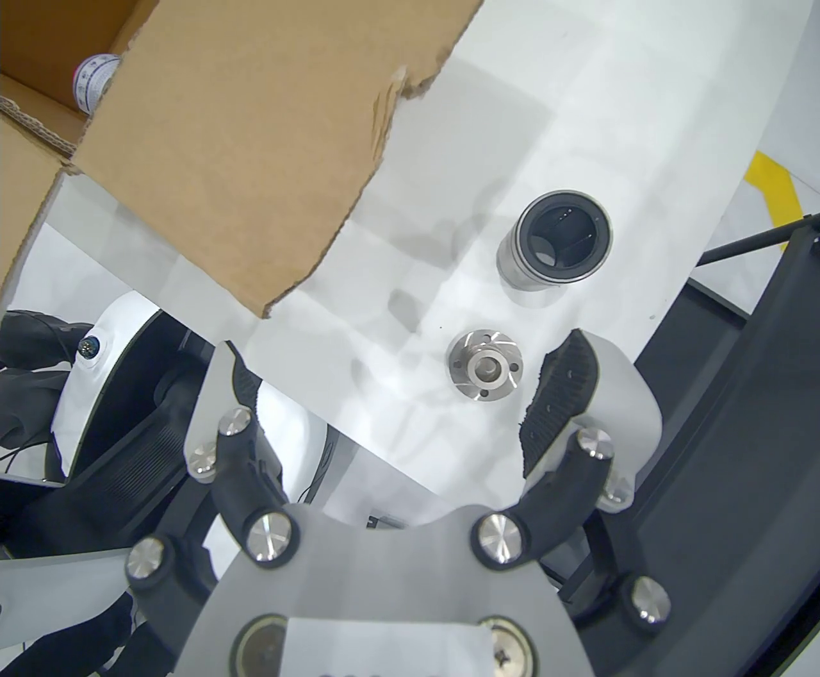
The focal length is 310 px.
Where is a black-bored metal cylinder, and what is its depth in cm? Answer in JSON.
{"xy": [555, 240], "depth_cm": 21.9}
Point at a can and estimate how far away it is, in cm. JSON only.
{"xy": [97, 70], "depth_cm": 21.5}
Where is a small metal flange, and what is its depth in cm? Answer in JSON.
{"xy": [484, 374], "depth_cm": 23.2}
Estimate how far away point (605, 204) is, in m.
0.22
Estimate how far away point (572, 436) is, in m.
0.07
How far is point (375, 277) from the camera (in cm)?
25.8
